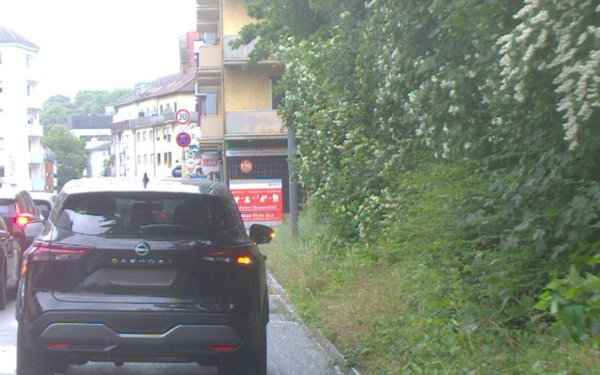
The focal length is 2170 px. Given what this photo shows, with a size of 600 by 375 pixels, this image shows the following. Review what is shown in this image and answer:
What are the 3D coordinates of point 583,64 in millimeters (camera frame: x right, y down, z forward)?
(1247, -539, 9658)

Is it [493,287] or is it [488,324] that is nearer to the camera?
[488,324]

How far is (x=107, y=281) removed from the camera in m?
14.7

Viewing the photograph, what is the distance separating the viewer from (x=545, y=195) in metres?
12.1

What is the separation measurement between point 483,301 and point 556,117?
5.32 ft

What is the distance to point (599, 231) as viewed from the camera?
450 inches

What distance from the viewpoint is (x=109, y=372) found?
14833 millimetres

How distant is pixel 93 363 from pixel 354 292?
26.4 feet

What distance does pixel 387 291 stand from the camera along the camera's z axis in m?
20.1

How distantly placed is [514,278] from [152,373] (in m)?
3.20

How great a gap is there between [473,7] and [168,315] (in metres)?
3.73

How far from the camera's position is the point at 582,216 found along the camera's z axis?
1167 cm

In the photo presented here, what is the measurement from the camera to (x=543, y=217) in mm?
12064

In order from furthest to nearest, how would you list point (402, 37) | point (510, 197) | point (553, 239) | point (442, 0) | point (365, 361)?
point (365, 361)
point (402, 37)
point (510, 197)
point (442, 0)
point (553, 239)

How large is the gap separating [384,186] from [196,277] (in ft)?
34.1

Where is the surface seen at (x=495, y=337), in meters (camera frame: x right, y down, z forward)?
(1.06, 0.81, 11.82)

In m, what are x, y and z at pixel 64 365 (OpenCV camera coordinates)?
(-1.61, 1.21, 14.80)

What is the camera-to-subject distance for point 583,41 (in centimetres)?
842

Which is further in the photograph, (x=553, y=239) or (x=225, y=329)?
(x=225, y=329)

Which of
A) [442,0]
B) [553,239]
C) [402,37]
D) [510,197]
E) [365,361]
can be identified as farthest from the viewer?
[365,361]

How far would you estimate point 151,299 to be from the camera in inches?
582

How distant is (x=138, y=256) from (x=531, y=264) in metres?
3.28
